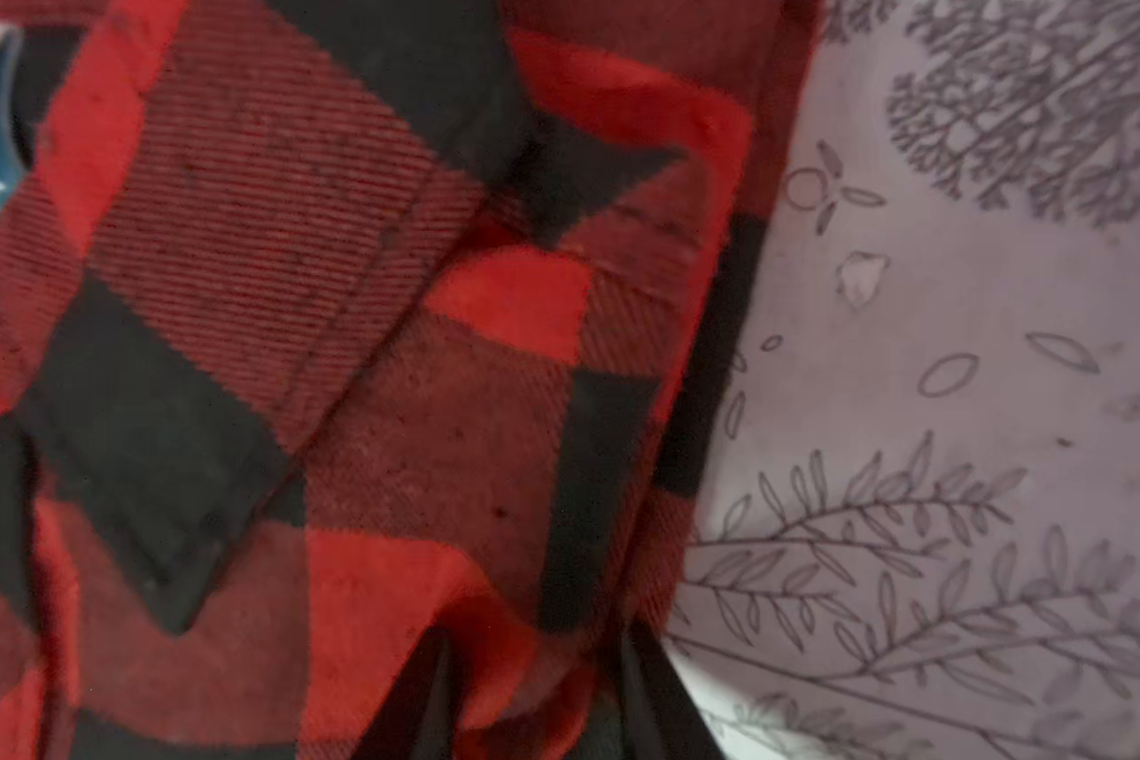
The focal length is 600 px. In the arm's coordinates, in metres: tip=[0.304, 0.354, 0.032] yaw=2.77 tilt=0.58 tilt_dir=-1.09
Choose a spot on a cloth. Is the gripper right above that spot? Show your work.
Cloth: at (295, 399)
Where the gripper would land: (531, 663)
Error right in the image ~ -0.028 m
Error up in the image ~ 0.041 m
Image right, in the arm's axes = (cos(yaw), sin(yaw)) = (cos(2.77), sin(2.77)) = (-0.932, 0.363)
Image up, in the arm's axes = (-sin(yaw), cos(yaw)) = (-0.363, -0.932)
Move = error right * image right + error up * image up = -0.028 * (-0.932, 0.363) + 0.041 * (-0.363, -0.932) = (0.011, -0.048) m
New position = tip + move = (0.304, 0.354) + (0.011, -0.048) = (0.315, 0.306) m
Length of the move = sqrt(0.011**2 + (-0.048)**2) = 0.049 m
Lined up (within 0.02 m)? 0.049 >= 0.02, so no
